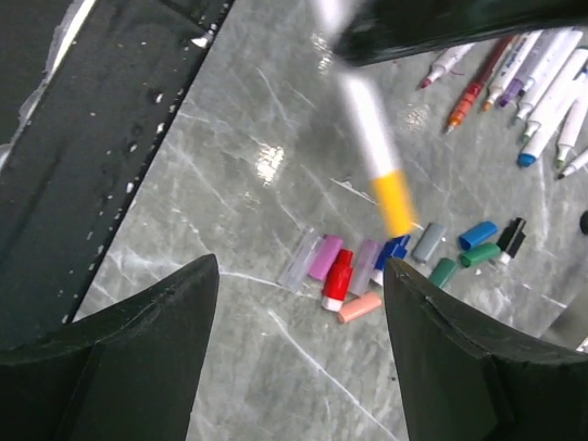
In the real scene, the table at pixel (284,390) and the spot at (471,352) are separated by 9.4 inches, point to point.
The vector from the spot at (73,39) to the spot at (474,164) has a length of 11.2 inches.
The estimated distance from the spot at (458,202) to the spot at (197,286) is 10.1 inches.
